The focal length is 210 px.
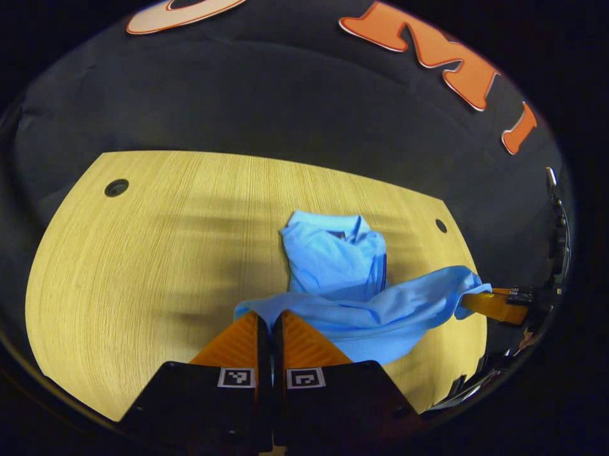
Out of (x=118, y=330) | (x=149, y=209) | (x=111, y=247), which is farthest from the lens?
(x=149, y=209)

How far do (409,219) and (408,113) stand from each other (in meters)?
0.30

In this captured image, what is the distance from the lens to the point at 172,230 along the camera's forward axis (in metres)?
0.28

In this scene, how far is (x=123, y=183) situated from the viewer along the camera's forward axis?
289 mm

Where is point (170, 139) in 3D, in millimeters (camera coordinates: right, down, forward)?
(-272, -220, 323)

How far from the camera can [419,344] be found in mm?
275

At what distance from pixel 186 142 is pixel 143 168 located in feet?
0.40

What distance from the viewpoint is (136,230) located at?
0.25 metres

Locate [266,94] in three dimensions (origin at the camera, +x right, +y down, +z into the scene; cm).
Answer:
(-5.6, -27.6, 28.7)

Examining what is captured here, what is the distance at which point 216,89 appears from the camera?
0.830 ft

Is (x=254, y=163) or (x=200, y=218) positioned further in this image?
(x=254, y=163)

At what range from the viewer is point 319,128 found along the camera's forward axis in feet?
1.23

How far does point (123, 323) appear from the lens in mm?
159

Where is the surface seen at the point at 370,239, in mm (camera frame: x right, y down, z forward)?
(118, 21, 345)

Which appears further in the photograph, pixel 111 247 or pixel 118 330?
pixel 111 247

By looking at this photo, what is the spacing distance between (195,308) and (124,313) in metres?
0.11

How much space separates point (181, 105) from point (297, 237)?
35.3 centimetres

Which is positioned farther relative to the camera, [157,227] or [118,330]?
[157,227]

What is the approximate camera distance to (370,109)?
336 millimetres

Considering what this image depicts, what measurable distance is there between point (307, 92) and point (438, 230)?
0.53 metres

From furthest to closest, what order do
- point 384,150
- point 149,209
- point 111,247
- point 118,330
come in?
point 384,150 → point 149,209 → point 111,247 → point 118,330

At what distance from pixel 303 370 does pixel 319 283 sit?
0.22m

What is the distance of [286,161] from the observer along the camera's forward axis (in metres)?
0.47
